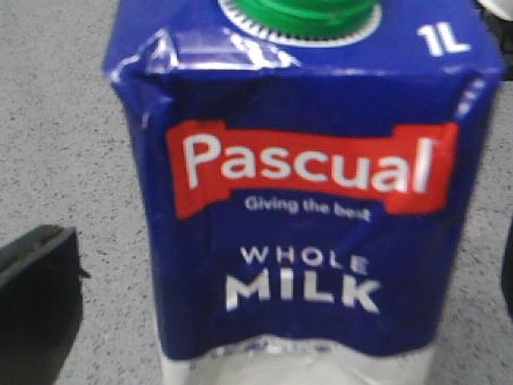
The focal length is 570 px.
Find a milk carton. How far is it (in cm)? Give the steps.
Position in the image: (305, 65)
Endpoints: (136, 160), (478, 160)
Apparent size = 478 − 136 = 342 px
True size ≈ 6.4 cm
Depth = focal length × true size / apparent size = 570 × 6.4 / 342 = 10.7 cm
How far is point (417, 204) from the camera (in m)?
0.11
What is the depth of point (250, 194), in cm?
11.4
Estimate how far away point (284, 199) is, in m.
0.12
